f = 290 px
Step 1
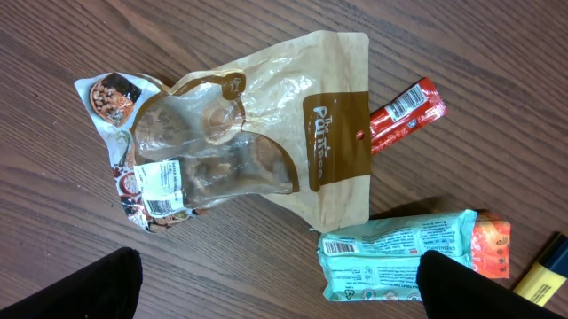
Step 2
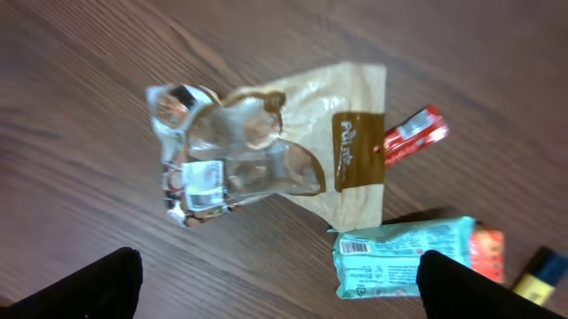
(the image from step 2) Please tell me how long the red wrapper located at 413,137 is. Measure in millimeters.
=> 63 mm.
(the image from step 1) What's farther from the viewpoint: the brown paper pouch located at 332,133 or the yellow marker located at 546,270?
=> The yellow marker.
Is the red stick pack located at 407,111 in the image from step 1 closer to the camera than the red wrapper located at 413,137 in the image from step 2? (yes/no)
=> Yes.
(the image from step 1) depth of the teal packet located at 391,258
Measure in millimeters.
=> 236 mm.
